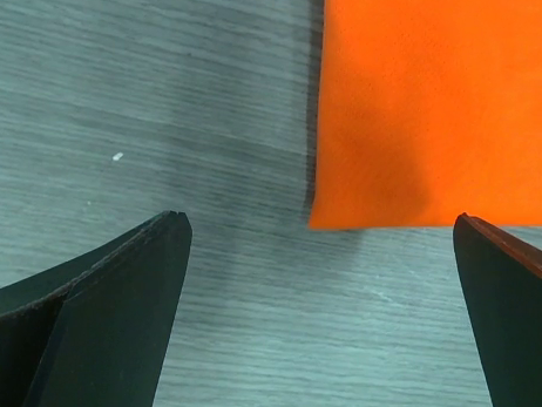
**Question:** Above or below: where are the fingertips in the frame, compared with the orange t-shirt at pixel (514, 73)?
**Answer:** Below.

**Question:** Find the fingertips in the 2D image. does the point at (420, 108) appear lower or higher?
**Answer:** Higher.

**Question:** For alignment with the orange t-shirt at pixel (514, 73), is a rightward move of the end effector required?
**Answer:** Yes.

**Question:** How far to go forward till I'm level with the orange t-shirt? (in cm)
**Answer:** Roughly 5.4 centimetres.

